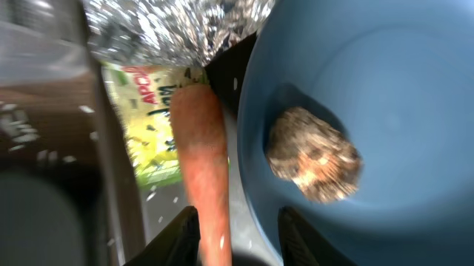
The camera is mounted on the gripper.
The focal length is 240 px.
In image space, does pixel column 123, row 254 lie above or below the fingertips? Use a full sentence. In the shot, pixel column 123, row 254 is below the fingertips.
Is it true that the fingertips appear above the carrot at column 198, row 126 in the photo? No.
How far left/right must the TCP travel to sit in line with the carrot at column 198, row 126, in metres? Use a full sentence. Lining my fingers up with the carrot takes a sideways move of 0.019 m to the left.
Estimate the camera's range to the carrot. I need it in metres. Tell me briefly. The carrot sits 0.120 m from the camera.
